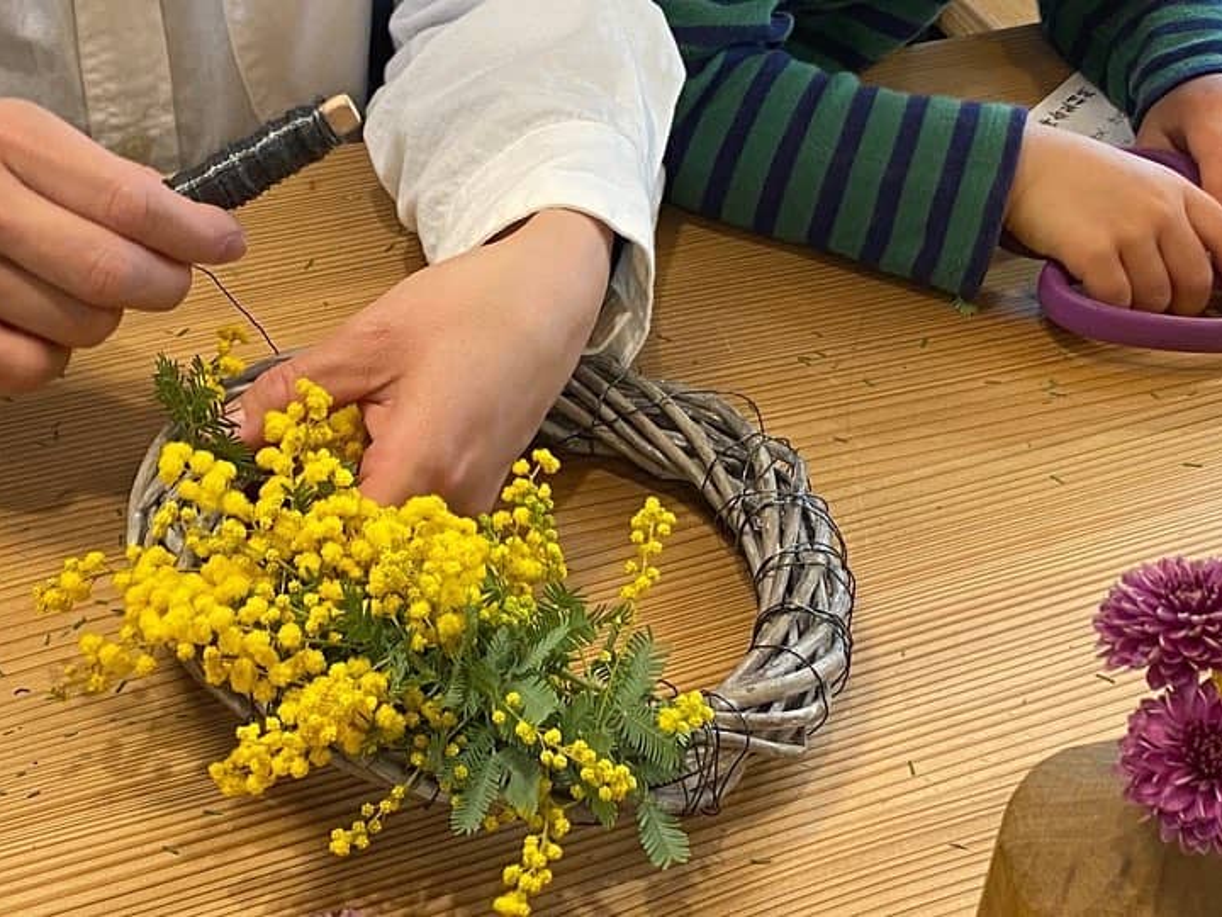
**hey which is further back, the purple chrysanthemum flower near x=1207, y=768 or the spool of wire near x=270, y=153
Reply in plain English.**
The spool of wire, by depth.

**camera to the spot at pixel x=540, y=128 distance pls
Measure in meters. Reply in plain English.**
That's 0.800 meters.

**Which one's further back, the spot at pixel x=808, y=340 or the spot at pixel x=207, y=719? Reply in plain English.**
The more distant is the spot at pixel x=808, y=340.

**Determine the distance from the spot at pixel x=540, y=128 to the purple chrysanthemum flower near x=1207, y=768. Measure in meters. Reply in plain English.**
Roughly 0.356 meters in a straight line.

**How far into the scene is the spot at pixel x=269, y=240, counting from the camera in meters? Reply in plain English.**
It's about 0.850 meters away.

